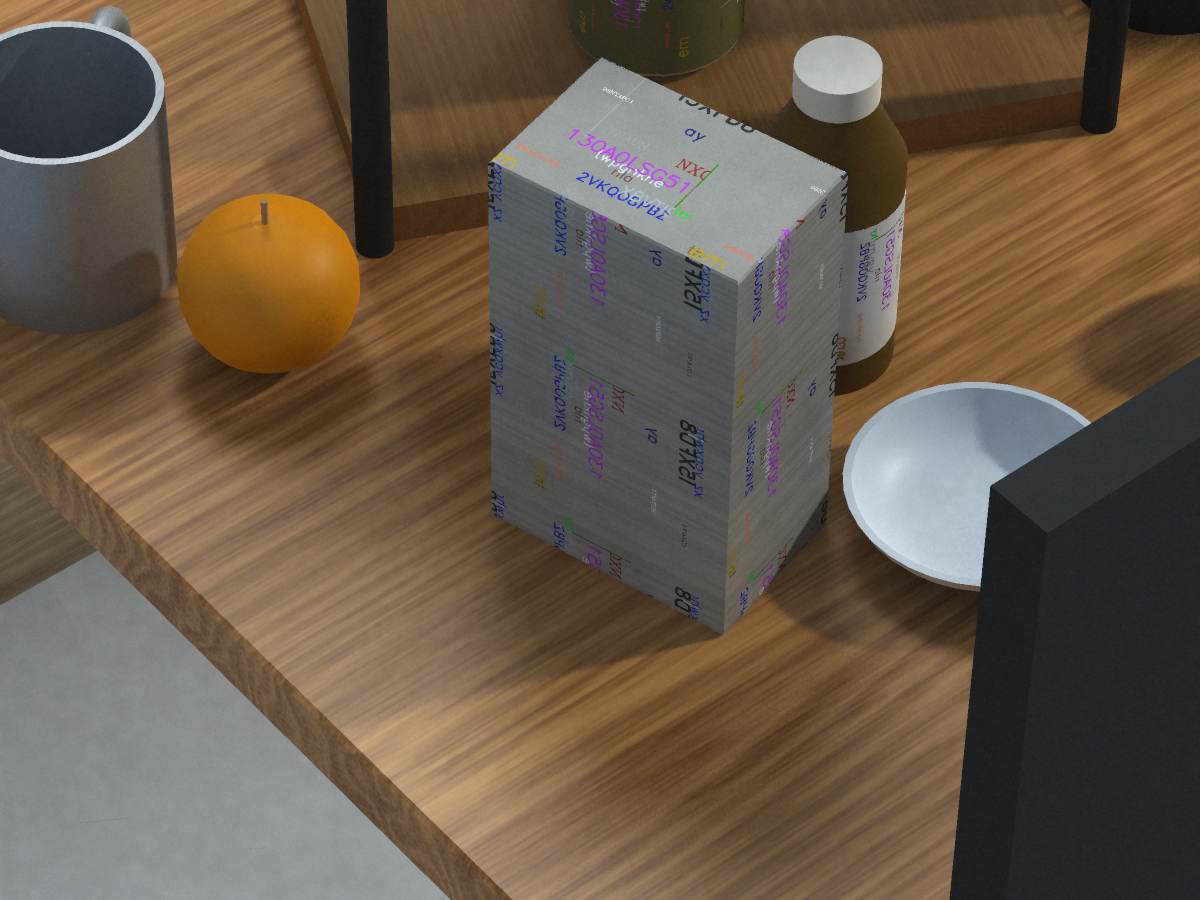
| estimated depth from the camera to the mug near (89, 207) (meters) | 1.7 |
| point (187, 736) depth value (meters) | 2.6 |
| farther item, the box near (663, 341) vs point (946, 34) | point (946, 34) |
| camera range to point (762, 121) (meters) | 1.8 |
